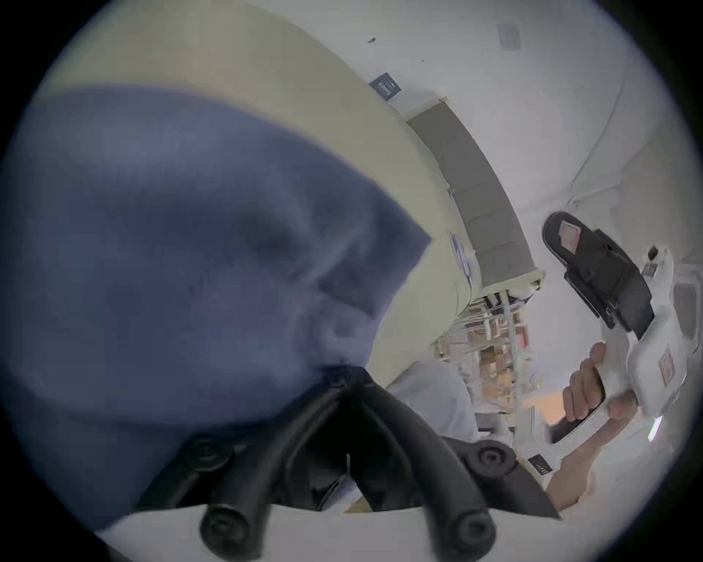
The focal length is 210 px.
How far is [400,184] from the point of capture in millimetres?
340

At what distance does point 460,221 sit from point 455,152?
1.394ft

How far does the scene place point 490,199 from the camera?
0.81m

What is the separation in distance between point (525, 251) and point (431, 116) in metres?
0.94

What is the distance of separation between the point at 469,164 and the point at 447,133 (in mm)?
242

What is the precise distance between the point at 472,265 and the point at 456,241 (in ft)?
0.67

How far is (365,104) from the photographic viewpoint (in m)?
0.38

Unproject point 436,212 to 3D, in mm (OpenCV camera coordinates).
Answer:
(230, -188, 515)

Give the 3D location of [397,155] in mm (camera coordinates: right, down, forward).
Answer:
(99, -278, 396)

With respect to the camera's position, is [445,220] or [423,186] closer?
[423,186]

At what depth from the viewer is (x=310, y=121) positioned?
0.577 feet

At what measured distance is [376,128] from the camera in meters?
0.35

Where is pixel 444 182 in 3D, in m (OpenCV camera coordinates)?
(0.436, -0.470, 0.849)

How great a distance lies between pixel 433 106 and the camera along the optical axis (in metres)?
0.92

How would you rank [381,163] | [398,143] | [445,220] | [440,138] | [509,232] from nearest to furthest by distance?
1. [381,163]
2. [398,143]
3. [445,220]
4. [509,232]
5. [440,138]

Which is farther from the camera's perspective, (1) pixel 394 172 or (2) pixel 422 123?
(2) pixel 422 123

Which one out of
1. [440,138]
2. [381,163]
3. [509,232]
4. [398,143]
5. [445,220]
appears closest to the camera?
[381,163]

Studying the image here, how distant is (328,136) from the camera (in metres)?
0.20

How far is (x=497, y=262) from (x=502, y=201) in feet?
1.00

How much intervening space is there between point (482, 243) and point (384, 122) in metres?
0.71

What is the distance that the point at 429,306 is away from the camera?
0.31 metres

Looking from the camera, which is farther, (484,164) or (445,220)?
(484,164)

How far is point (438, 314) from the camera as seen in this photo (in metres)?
0.34
